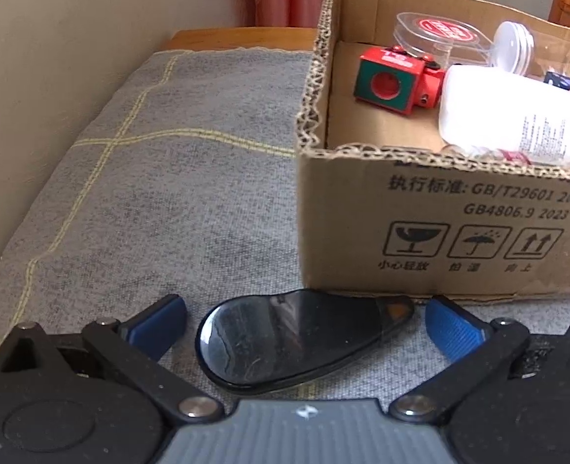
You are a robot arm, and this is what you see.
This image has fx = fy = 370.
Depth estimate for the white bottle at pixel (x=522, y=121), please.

13.4 centimeters.

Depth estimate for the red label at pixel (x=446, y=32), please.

22.1 centimeters.

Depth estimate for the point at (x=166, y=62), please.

29.8 centimeters.

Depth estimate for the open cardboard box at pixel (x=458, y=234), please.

11.3 centimeters.

